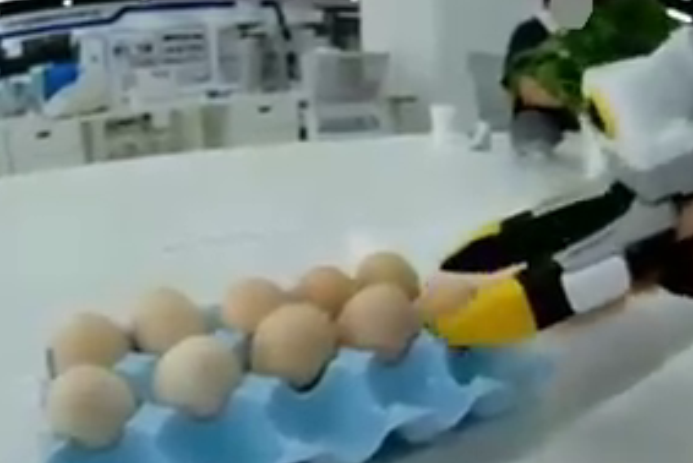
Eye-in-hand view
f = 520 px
Input: Which way, right or left, should the view swing so the shot moves off the brown egg @ x=380, y=319 and onto the tan egg @ x=91, y=400? Return JSON.
Output: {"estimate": "left"}
Input: Printed on a clear overhead transparency and flipped over, which side of the tan egg @ x=91, y=400 would the brown egg @ x=380, y=319 show up on, left or right? Return JSON.
Output: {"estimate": "left"}
